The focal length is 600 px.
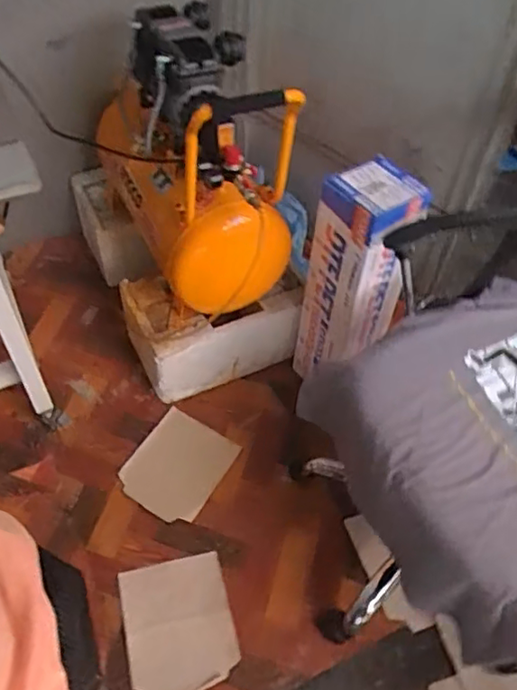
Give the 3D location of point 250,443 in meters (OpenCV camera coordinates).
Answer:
(-0.023, 0.266, 1.629)

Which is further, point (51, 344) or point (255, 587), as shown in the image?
point (51, 344)

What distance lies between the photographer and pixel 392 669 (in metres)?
1.28

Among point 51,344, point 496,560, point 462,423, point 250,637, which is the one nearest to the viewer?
point 496,560

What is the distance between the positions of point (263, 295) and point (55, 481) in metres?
0.71

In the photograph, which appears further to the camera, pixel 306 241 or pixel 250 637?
pixel 306 241

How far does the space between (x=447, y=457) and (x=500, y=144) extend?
90.8cm

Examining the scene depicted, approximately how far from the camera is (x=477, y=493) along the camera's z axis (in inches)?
38.86

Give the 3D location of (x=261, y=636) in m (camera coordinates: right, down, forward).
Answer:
(0.005, 0.630, 1.304)

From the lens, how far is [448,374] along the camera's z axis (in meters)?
1.10

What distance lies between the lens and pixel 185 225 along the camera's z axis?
4.360ft

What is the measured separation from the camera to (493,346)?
1.15 meters

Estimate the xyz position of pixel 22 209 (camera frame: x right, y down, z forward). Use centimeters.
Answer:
(-82.0, -47.0, 205.1)

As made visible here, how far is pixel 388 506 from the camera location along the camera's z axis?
1.08m

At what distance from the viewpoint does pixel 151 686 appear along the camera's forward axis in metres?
1.23

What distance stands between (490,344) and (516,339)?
0.05m

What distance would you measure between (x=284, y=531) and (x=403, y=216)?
758mm

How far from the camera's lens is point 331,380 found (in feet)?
3.89

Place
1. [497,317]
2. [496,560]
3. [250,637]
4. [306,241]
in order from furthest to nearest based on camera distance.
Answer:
[306,241] > [250,637] > [497,317] > [496,560]

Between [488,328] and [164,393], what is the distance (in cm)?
86.6

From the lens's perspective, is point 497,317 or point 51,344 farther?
point 51,344

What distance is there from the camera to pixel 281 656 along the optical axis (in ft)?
4.21

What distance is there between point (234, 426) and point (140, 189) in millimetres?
687
